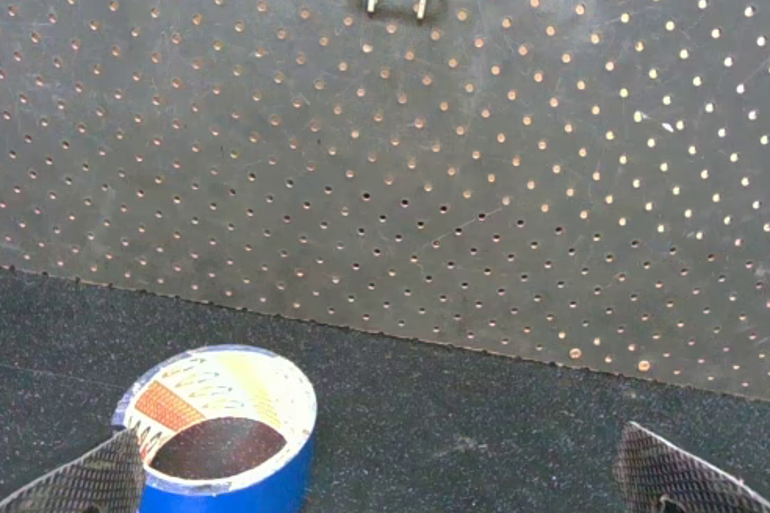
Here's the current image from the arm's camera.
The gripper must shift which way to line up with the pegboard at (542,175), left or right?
Right, as far as I can tell.
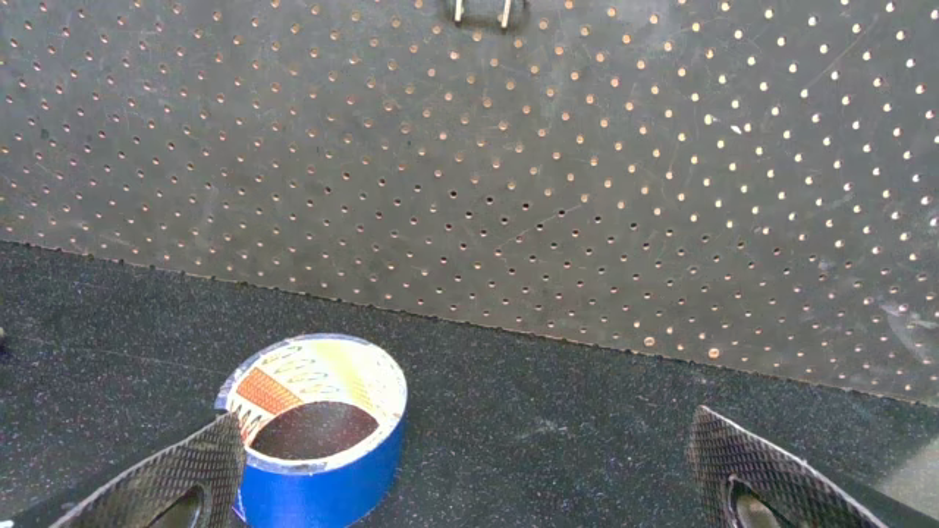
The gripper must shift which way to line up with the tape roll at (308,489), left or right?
Left, as far as I can tell.
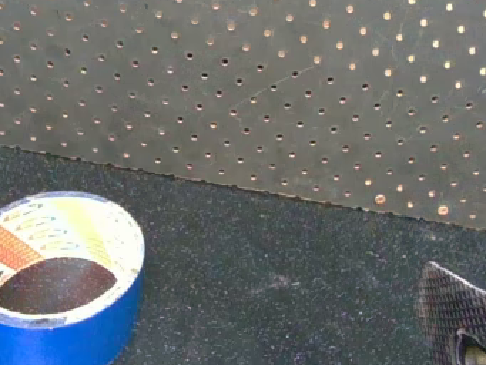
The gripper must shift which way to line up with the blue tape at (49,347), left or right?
Left, as far as I can tell.
